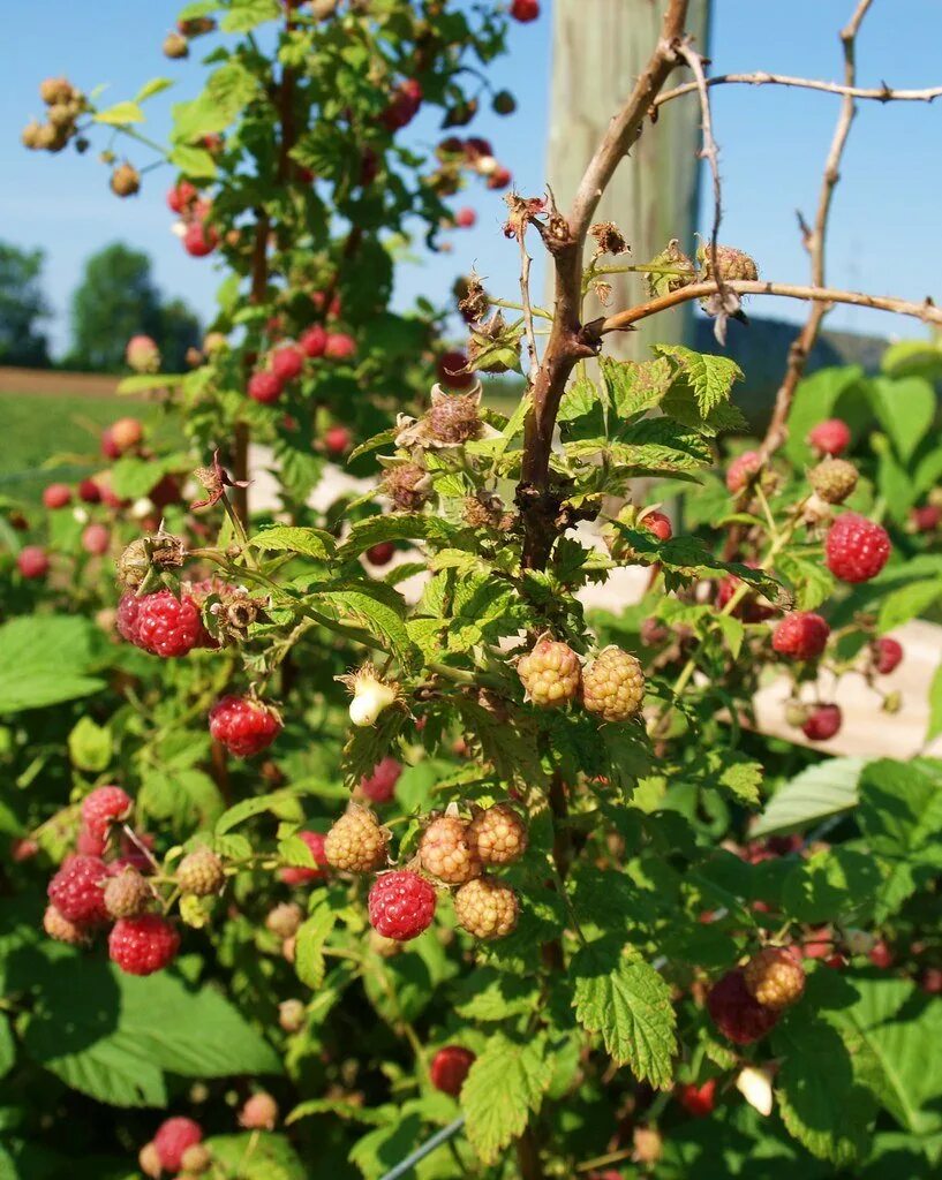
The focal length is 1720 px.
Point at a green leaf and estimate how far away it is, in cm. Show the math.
Position in the image: (626, 1010)
Endpoints: (589, 945), (670, 1084)
Size in pixels = sqrt((670 - 589)^2 + (1084 - 945)^2) = 161 px
Real size ≈ 4.5 cm
Depth = focal length * real size / size in pixels = 1720 * 4.5 / 161 = 48.1 cm
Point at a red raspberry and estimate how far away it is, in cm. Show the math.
Position in the image: (168, 625)
Endpoints: (137, 606), (210, 645)
Size in pixels = sqrt((210 - 137)^2 + (645 - 606)^2) = 83 px
Real size ≈ 2.1 cm
Depth = focal length * real size / size in pixels = 1720 * 2.1 / 83 = 43.5 cm
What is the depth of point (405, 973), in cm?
65.3
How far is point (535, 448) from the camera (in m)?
0.435
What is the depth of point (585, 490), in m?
0.450
